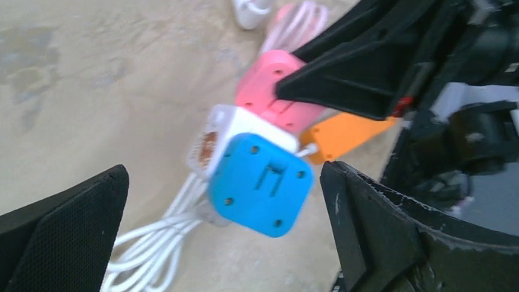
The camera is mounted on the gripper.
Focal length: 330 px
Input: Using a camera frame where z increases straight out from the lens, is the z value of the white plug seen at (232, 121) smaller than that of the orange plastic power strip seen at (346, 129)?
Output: yes
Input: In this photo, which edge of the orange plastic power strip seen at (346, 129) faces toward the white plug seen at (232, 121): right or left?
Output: left
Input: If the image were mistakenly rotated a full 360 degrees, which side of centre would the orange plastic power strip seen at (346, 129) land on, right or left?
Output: right
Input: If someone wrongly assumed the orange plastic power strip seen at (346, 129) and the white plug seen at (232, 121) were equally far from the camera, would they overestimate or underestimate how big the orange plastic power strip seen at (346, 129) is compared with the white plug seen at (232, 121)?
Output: underestimate
